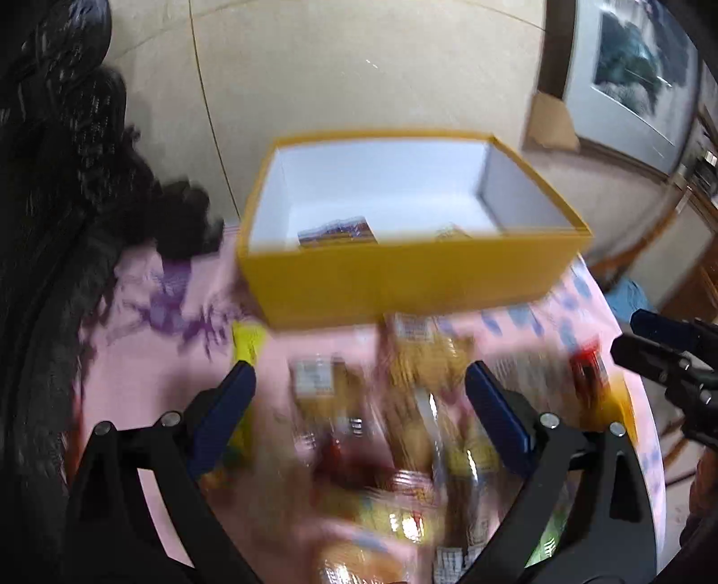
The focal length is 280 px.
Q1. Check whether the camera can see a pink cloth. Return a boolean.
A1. true

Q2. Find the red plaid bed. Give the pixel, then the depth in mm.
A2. I can't spot any red plaid bed.

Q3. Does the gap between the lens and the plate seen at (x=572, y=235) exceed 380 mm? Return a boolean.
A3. I don't see a plate.

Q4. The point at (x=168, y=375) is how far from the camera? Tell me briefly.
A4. Depth: 238 mm.

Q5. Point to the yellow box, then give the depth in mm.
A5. (x=404, y=283), 222 mm

